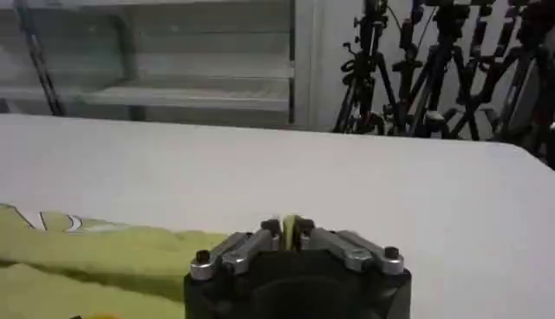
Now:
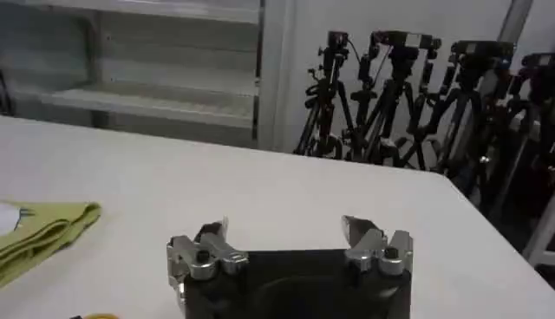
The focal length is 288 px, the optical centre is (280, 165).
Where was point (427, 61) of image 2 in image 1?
[479, 19]
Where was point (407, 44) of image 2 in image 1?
[456, 2]
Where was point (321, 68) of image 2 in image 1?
[357, 40]
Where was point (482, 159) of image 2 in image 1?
[552, 125]
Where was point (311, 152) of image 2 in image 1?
[351, 131]
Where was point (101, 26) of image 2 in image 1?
[133, 22]
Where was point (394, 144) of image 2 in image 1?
[442, 116]
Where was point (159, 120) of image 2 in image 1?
[194, 111]
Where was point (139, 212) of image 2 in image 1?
[186, 204]
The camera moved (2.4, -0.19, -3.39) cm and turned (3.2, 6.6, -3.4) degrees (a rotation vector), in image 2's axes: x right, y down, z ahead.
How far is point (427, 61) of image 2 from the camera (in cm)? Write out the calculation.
Match in image 1: (479, 19)
Lens distortion: small
Without the rotation = (479, 19) rotated by (-3.2, -6.6, 3.4) degrees = (436, 58)
Parallax in x = 436 - 427 = 9 px, too small to triangulate
Depth by eye: about 116.4 cm
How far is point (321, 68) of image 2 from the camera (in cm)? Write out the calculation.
Match in image 1: (357, 40)
Lens distortion: small
Without the rotation = (357, 40) rotated by (-3.2, -6.6, 3.4) degrees = (328, 65)
Parallax in x = 328 - 321 = 7 px, too small to triangulate
Depth by eye: about 115.7 cm
